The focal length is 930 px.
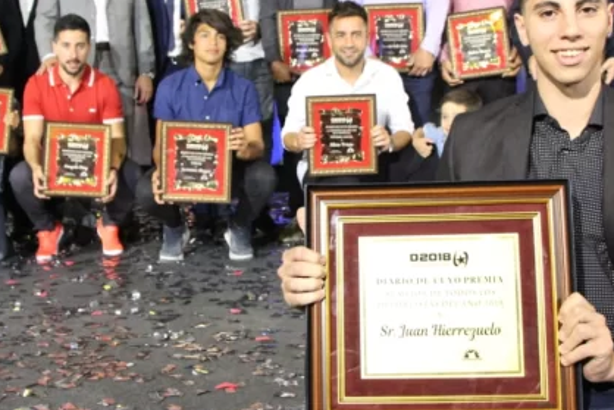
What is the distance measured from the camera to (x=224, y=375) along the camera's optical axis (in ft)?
9.78

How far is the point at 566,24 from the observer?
1.77 metres

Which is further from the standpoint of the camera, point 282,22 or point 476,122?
point 282,22

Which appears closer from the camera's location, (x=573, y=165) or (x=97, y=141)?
(x=573, y=165)

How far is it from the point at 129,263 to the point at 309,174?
107cm

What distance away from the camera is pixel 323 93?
503 cm

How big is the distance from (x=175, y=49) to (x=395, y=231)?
4.30 m

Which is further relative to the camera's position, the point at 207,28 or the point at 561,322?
the point at 207,28

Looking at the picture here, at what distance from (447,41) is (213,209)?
1.74 meters

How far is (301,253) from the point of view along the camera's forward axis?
1.68m

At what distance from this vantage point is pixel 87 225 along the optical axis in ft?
19.4

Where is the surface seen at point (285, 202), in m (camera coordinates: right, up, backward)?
(-0.17, 0.02, -7.29)

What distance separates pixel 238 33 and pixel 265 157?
0.73m

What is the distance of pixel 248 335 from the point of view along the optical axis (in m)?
3.45

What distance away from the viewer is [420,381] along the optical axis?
1.65 meters

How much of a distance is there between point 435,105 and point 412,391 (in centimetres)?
414

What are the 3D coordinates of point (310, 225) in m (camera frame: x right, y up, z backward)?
(0.01, -0.04, -1.68)

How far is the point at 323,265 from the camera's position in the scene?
1.67 metres

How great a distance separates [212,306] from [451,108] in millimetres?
1786

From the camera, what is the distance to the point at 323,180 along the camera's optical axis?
502 centimetres

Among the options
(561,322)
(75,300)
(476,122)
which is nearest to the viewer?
(561,322)

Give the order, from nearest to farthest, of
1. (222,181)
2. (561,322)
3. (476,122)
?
(561,322), (476,122), (222,181)

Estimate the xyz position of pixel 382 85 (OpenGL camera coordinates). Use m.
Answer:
(0.41, 0.65, -5.04)
